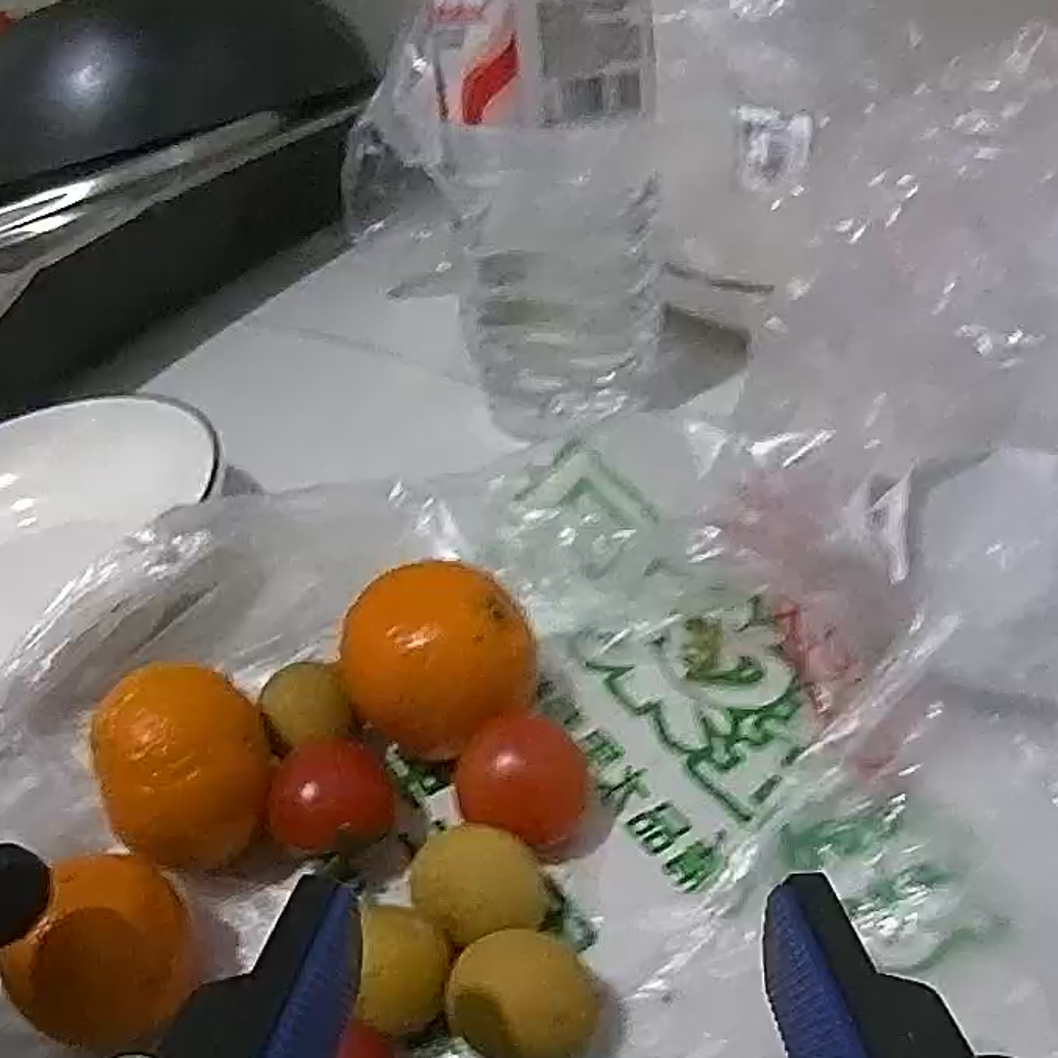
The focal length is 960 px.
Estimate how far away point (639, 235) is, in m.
0.283
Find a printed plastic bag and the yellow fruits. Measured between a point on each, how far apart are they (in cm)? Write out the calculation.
Printed plastic bag: pixel (730, 746), depth ≈ 21.5 cm
Yellow fruits: pixel (480, 886), depth ≈ 17.1 cm
Offset in the image plane ≈ 5.7 cm
Depth offset = 21.5 - 17.1 = 4.4 cm
Distance = √(offset in the image plane² + depth offset²) = √(5.7² + 4.4²) = 7.2 cm
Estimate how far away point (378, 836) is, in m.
0.190
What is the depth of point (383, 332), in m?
0.413
